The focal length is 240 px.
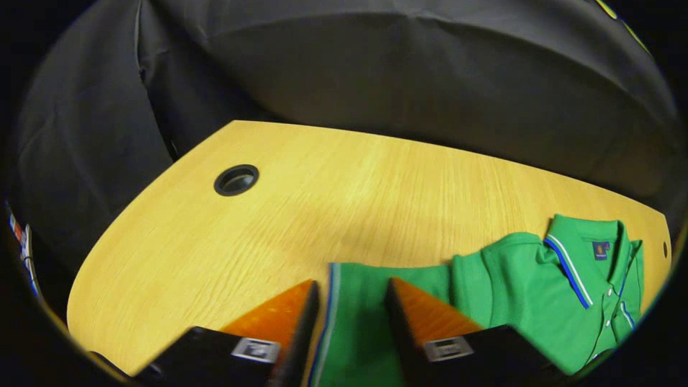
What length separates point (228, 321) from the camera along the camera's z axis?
0.362 ft

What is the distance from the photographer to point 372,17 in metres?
0.169

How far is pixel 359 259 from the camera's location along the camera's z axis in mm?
147

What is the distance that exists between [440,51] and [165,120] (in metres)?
0.546

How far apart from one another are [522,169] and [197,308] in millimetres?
348

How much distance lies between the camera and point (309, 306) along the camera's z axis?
0.354ft

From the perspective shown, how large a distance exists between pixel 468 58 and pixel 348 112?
16.2cm

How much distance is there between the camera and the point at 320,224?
0.171 metres

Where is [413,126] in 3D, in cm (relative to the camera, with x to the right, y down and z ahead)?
(8.3, -9.1, 25.7)

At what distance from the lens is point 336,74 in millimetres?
236

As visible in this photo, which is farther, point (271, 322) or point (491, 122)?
point (491, 122)

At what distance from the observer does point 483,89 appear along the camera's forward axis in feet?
0.611

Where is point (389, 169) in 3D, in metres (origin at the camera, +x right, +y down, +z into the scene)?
(0.044, -0.026, 0.219)

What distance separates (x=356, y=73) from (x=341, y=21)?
0.244 feet

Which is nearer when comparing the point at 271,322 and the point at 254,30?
the point at 271,322

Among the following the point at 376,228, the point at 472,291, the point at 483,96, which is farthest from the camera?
the point at 483,96

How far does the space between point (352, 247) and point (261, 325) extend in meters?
0.088

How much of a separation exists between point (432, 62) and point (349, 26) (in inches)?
3.88

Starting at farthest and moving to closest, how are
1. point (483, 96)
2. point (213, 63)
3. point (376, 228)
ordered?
point (213, 63) > point (483, 96) > point (376, 228)

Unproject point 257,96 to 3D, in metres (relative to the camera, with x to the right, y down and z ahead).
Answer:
(-0.128, -0.159, 0.294)

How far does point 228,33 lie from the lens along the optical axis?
21.5 cm

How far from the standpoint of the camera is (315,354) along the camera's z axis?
0.327 ft
